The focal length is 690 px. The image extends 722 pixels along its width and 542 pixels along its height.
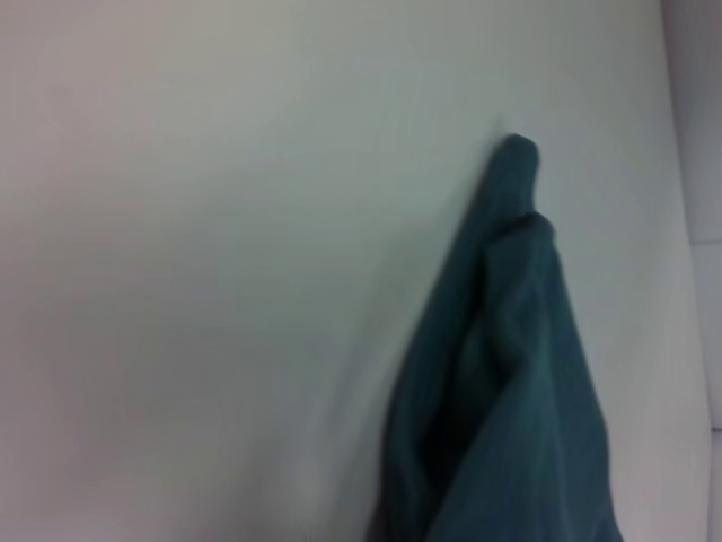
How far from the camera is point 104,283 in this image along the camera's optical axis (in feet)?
0.389

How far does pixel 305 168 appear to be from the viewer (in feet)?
0.562

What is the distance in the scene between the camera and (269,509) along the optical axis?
154 millimetres

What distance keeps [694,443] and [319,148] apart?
0.892 m

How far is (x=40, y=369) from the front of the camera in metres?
0.108

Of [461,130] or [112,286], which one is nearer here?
[112,286]

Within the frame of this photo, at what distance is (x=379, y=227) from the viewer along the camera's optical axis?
0.670ft

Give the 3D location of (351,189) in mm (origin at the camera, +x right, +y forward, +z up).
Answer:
(-1, 191, 24)

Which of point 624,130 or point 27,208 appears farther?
point 624,130

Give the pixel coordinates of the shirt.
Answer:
(508, 373)

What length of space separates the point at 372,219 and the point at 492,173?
0.338ft

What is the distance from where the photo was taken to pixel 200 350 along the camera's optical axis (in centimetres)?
13.8

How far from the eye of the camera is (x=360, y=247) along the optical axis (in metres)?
0.194

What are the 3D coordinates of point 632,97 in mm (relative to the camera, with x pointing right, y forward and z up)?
(246, 613, 157)

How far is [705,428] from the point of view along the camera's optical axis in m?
1.032

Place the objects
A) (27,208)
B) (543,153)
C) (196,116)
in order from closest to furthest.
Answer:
(27,208) < (196,116) < (543,153)

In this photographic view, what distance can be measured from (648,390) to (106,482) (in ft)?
1.908

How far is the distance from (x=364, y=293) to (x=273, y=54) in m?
0.069
